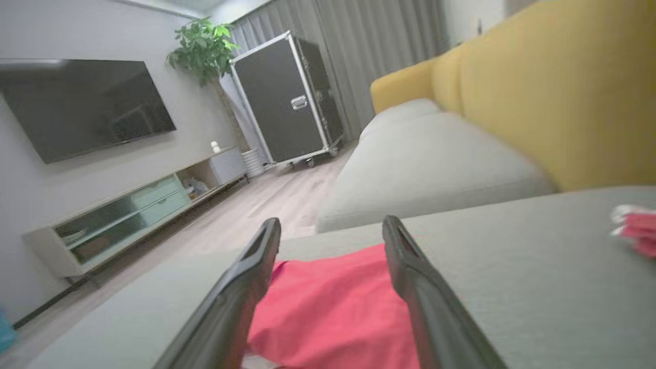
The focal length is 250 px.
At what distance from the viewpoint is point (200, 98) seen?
3166 millimetres

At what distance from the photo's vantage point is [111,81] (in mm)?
2116

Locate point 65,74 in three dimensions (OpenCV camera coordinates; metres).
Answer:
(-1.998, -0.992, 1.801)

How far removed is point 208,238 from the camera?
1.837 m

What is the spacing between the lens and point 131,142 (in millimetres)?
2259

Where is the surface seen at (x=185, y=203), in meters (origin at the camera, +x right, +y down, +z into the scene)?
(-1.326, -0.014, 2.331)

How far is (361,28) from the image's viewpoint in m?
3.110

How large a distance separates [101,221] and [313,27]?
3174 mm

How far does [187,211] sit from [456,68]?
2820mm

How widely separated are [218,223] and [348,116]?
2381 millimetres

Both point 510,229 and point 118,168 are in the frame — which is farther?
point 118,168

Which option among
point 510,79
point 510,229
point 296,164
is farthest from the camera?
point 296,164

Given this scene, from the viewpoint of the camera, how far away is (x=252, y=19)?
338.3cm

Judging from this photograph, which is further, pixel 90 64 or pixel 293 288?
pixel 90 64

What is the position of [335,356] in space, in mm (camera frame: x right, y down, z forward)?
(6, 120, 197)

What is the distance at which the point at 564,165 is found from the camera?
49.7 centimetres

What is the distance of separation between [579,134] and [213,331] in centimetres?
64.1

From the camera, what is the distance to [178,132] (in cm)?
276.0

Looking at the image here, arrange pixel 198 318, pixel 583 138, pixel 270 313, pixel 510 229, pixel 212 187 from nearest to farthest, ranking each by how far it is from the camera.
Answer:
pixel 198 318, pixel 270 313, pixel 510 229, pixel 583 138, pixel 212 187

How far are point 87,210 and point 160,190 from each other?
0.546m

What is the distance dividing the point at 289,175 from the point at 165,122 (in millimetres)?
1374

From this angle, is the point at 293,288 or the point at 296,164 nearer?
the point at 293,288

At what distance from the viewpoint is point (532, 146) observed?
1.981ft
